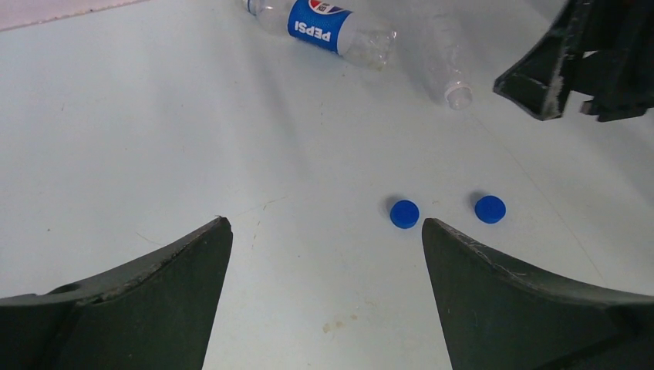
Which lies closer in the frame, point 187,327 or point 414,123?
point 187,327

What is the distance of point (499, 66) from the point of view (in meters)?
0.469

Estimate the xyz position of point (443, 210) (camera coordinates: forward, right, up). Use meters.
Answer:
(0.373, 0.128, -0.027)

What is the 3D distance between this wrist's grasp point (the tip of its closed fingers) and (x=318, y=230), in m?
0.213

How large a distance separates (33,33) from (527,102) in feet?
2.127

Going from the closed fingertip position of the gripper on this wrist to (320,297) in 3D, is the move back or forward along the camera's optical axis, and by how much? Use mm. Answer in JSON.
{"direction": "forward", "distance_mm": 181}

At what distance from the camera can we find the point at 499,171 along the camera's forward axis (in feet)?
1.300

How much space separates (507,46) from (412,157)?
252mm

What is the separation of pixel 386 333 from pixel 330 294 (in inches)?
2.56

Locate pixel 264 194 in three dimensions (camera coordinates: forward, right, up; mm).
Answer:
(376, -74, -10)

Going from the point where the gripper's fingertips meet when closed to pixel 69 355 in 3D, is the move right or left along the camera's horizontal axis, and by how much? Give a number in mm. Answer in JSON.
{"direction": "left", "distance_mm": 45}

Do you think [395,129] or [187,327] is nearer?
[187,327]

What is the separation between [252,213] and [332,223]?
8.9cm

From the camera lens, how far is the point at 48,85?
43.7 cm

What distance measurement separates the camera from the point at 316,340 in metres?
0.313

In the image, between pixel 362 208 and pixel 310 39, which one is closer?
pixel 362 208

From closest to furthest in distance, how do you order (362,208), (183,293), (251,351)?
(183,293), (251,351), (362,208)

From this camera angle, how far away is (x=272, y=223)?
36.1 cm

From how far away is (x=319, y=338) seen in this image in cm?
31.4

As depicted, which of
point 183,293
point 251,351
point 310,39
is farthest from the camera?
point 310,39

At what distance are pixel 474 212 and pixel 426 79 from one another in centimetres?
19.8

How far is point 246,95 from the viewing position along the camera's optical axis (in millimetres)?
436

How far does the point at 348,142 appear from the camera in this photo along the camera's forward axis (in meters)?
0.408

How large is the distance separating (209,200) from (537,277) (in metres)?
0.345

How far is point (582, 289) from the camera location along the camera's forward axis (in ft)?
0.235

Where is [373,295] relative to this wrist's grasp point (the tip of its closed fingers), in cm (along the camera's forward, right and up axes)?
(18.3, 4.7, -9.3)

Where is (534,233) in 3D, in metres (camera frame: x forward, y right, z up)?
(0.364, 0.227, -0.052)
